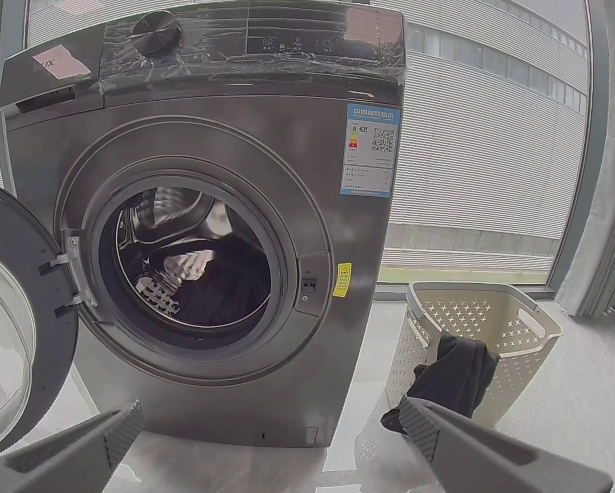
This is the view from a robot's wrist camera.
- Depth of the spot at pixel (465, 214) from the viewer? Tell me briefly.
- Its depth is about 1254 mm.
- From this vantage point, how far off is the spot at pixel (367, 335)? Tell me briefly.
- The camera is 1028 mm from the spot at pixel (367, 335).
- Looking from the camera, how much further away is the spot at pixel (464, 285) than the spot at pixel (286, 61)? Tell me briefly.
- The gap is 448 mm.
- Which is nearest the camera out of the spot at pixel (126, 85) and the spot at pixel (240, 315)? Tell me briefly.
- Looks like the spot at pixel (126, 85).
- Now find how far the spot at pixel (465, 214) is from the spot at pixel (240, 315). Tell me briefly.
- About 1196 mm.
- What's the z-distance of the spot at pixel (51, 401) from the camera? Tell me briefly.
- It's about 301 mm away.
